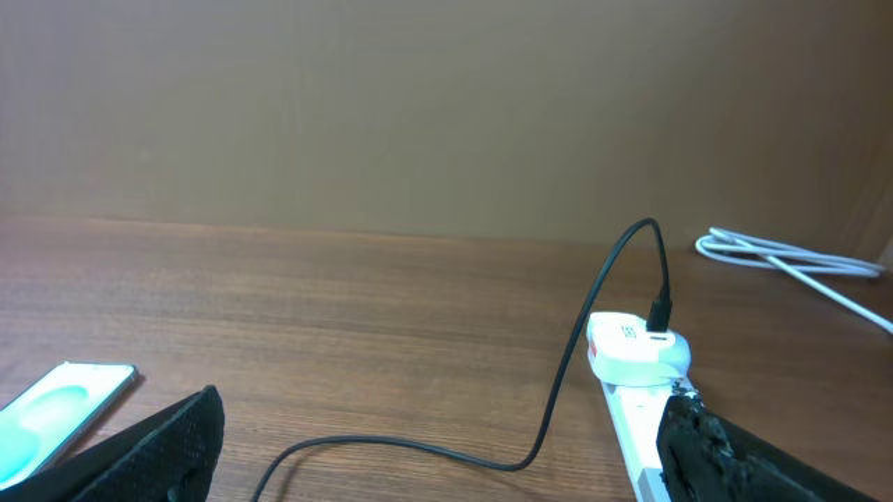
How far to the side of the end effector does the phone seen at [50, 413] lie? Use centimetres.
About 28.0 cm to the left.
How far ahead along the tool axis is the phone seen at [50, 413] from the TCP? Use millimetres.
About 168 mm, forward only.
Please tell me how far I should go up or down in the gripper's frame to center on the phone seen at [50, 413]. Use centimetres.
Shift 16.8 cm down.
